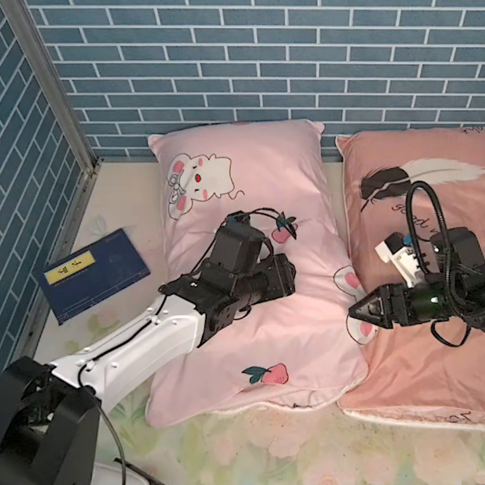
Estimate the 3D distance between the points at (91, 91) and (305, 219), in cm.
55.9
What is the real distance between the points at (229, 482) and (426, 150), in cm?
77.2
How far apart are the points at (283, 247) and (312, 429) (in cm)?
30.9
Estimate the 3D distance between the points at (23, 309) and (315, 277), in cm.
58.9
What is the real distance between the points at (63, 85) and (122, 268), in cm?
41.9
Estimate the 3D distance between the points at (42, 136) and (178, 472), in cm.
72.2
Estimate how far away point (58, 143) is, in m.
1.150
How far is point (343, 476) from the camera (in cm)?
79.9
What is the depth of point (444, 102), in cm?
114.7
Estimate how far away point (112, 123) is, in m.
1.191
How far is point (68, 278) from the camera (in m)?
1.015
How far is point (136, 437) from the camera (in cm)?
83.6
